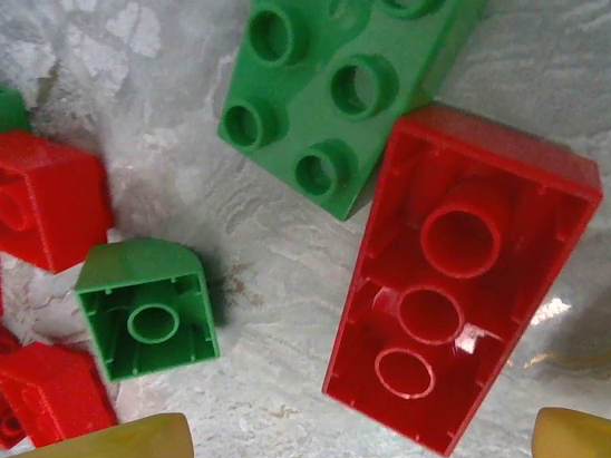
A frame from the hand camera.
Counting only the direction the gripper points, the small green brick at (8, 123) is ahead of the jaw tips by 7 cm.
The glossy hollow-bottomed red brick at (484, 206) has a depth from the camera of 7 cm.
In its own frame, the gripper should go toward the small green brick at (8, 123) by 11 cm left and 6 cm up.
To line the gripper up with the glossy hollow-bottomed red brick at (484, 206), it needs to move 2 cm right.
